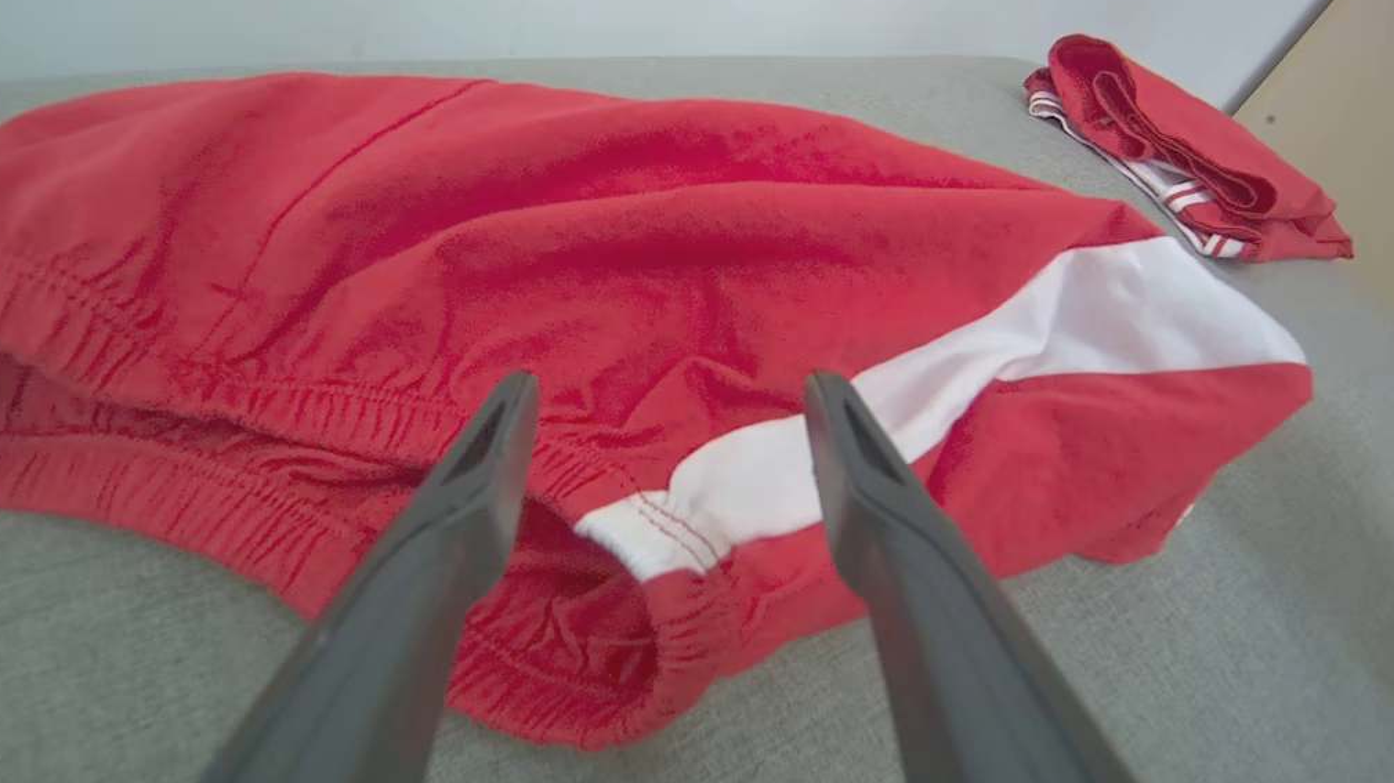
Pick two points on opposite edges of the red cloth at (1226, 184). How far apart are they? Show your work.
Real span ≈ 20.5 cm
Opposite edges: (1052, 49), (1320, 258)
Apparent span = √((1320 - 1052)² + (258 - 49)²) = 340 px
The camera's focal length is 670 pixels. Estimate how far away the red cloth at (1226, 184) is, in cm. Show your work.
Distance from the camera = focal length × real span / apparent span = 670 × 20.5 / 340 = 40.4 cm
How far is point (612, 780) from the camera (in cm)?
12.7
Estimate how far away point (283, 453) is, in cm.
13.2
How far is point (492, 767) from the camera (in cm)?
12.3
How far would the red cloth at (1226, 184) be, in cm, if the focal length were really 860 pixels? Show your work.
Distance from the camera = focal length × real span / apparent span = 860 × 20.5 / 340 = 51.9 cm
